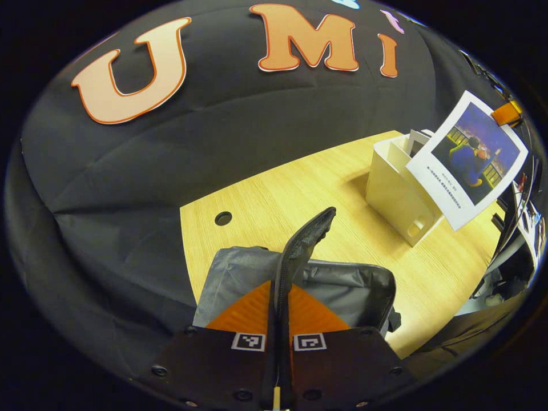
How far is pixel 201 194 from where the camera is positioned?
630 mm

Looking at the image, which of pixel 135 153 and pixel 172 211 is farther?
pixel 172 211

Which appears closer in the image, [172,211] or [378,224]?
[378,224]

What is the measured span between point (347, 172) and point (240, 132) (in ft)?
1.34

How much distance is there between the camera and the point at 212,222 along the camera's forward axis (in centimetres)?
55.2

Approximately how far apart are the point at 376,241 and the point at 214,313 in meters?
0.45

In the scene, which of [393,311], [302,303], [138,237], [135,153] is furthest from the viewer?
[138,237]

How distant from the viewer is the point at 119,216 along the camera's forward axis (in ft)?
1.62

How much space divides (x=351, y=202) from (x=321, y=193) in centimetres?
10.4

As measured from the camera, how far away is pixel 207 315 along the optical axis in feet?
1.01

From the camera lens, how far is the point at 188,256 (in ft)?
1.56

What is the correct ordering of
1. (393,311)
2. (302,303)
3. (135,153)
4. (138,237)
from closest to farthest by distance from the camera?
1. (302,303)
2. (393,311)
3. (135,153)
4. (138,237)

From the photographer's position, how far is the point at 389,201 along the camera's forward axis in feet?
1.39

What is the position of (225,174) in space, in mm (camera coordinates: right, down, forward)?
(-168, -121, 613)

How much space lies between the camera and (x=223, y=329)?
70 millimetres

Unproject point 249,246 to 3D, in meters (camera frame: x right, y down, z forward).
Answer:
(-0.064, 0.123, 0.466)

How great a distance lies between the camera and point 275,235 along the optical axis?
48.9 cm

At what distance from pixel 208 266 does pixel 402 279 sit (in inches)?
20.10

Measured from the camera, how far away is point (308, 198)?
56.8 cm

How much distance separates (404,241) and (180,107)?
72.6 centimetres

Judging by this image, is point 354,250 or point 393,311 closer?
point 393,311

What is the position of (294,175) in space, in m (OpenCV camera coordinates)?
(0.075, -0.124, 0.652)

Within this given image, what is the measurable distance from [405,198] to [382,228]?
132 mm
